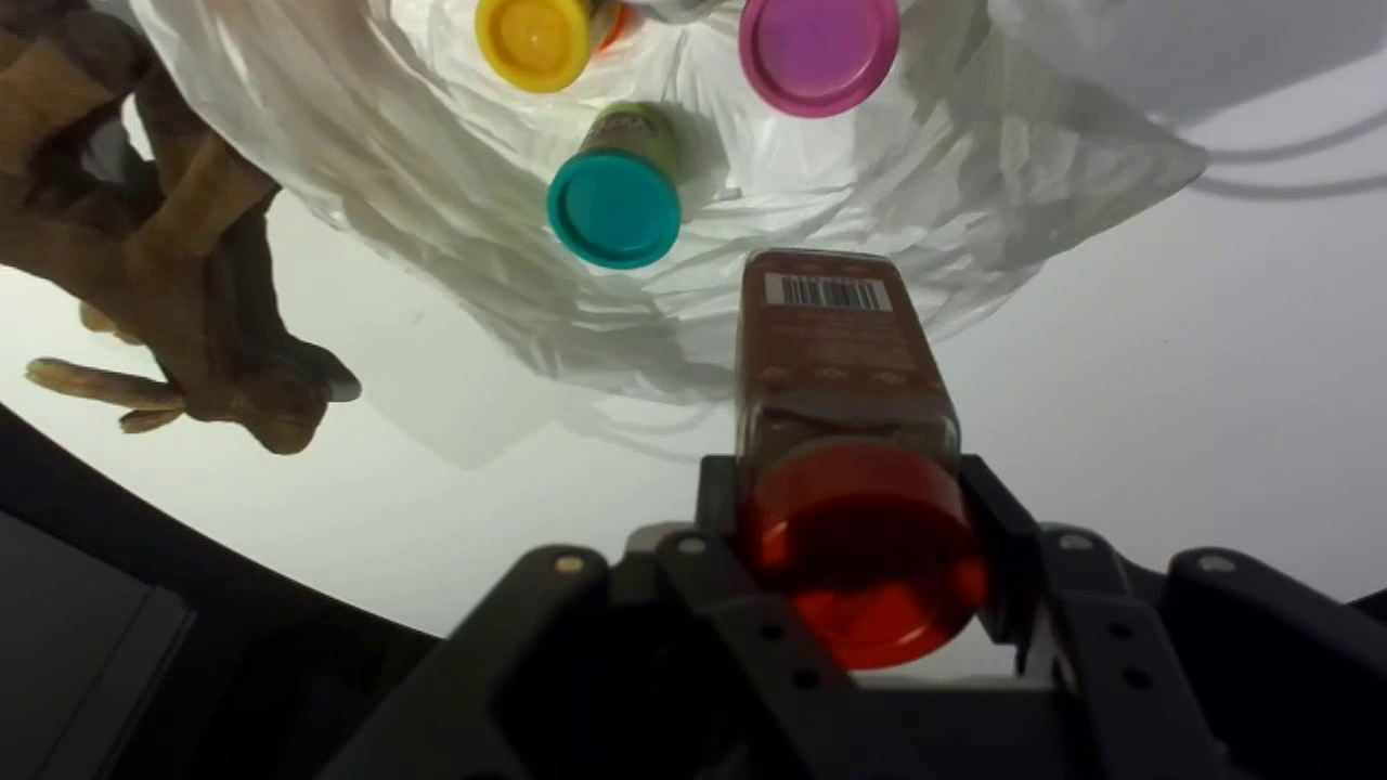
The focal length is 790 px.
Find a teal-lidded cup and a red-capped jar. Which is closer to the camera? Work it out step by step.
Teal-lidded cup: at (613, 193), depth ≈ 29.5 cm
Red-capped jar: at (859, 543), depth ≈ 13.6 cm
Depths: 13.6 < 29.5
Answer: red-capped jar
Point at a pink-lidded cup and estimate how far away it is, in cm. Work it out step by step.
Position in the image: (816, 44)
Opposite edges: (740, 59), (893, 59)
Span in the image = 893 − 740 = 153 px
Actual span ≈ 4.9 cm
Depth = focal length × actual span / span in the image = 790 × 4.9 / 153 = 25.3 cm
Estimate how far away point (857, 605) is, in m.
0.140
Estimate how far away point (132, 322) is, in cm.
35.3
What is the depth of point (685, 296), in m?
0.346
